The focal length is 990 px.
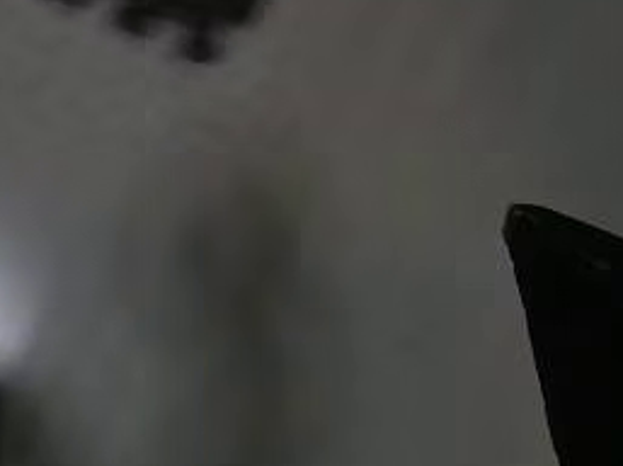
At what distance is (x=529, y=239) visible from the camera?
0.386ft

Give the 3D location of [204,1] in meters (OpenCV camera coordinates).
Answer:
(-0.077, -0.168, 0.704)

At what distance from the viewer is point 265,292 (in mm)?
721

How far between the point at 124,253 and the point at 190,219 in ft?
0.173

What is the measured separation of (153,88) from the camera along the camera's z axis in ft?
2.308

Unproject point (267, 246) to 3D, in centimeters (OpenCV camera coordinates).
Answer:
(-3.2, 0.9, 72.1)

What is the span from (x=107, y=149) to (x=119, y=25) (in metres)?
0.092

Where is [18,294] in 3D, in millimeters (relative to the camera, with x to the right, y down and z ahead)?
(-202, 44, 671)

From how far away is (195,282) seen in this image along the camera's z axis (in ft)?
2.316

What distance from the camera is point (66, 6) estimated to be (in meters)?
0.692

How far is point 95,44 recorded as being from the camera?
0.696m

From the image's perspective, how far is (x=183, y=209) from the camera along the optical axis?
0.704 meters

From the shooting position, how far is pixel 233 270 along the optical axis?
2.343ft

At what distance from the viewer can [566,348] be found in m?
0.108

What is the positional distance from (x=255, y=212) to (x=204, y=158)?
53mm
